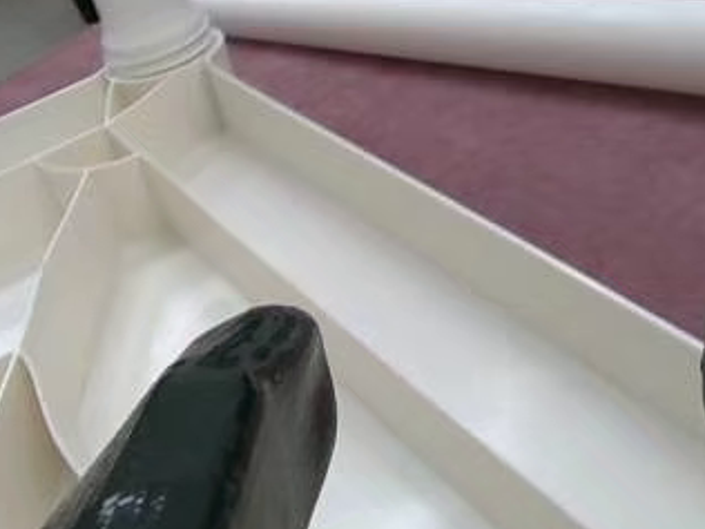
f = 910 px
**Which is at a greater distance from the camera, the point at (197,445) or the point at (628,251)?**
I think the point at (628,251).

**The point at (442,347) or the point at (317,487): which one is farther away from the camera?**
The point at (442,347) is further away.

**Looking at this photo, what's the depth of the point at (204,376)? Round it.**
It's 8 centimeters away.

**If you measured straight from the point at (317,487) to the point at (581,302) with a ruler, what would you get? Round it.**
It's about 15 centimeters.

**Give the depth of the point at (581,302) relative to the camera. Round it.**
It's roughly 23 centimeters from the lens.

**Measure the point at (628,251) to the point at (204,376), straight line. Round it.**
approx 24 centimeters

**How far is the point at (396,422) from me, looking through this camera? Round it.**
About 25 centimeters.

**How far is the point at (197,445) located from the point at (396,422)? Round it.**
My estimate is 18 centimeters.

